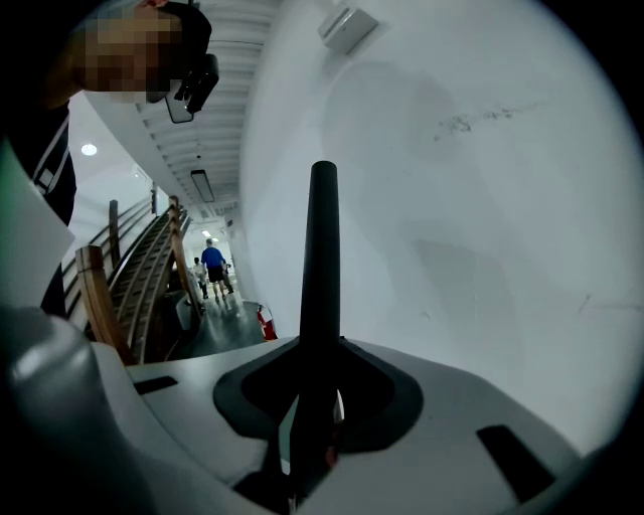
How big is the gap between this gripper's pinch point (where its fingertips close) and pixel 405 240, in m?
0.138

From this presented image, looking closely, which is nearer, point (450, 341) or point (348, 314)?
point (450, 341)

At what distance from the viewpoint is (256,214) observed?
1120mm

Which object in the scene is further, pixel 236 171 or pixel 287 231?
pixel 236 171

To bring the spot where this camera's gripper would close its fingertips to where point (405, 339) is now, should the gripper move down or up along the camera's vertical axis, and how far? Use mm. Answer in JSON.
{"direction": "down", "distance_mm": 60}

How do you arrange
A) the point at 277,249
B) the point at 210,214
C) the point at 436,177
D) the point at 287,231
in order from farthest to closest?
the point at 210,214, the point at 277,249, the point at 287,231, the point at 436,177

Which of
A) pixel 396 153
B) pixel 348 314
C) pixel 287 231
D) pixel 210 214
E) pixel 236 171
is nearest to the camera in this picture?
pixel 396 153

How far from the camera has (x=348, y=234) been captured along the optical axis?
248mm

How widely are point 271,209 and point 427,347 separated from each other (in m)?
0.719

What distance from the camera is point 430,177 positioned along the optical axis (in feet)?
0.403

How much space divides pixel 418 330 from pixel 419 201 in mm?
152

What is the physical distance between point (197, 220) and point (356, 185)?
5.526 m

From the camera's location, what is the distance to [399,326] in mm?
185

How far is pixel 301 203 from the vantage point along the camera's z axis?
1.247 ft

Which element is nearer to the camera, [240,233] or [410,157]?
[410,157]

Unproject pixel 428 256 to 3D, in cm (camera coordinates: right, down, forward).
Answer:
(11.2, 0.0, 14.2)

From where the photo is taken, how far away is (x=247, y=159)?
1.206 meters

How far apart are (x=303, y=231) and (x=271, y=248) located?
1.583 ft

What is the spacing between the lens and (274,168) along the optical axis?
539mm

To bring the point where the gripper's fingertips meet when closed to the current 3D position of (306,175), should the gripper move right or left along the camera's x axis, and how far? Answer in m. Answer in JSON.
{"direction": "left", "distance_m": 0.029}

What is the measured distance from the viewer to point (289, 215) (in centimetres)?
47.2

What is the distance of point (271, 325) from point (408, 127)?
1658mm

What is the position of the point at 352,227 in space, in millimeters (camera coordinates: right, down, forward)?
(49, -47, 236)

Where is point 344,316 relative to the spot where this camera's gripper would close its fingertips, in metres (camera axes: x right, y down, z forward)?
(0.054, 0.068, 0.193)

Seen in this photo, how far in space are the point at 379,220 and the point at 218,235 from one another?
6656 millimetres

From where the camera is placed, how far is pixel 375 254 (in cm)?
20.6

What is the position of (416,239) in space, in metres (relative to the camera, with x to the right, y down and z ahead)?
(0.103, -0.019, 0.151)
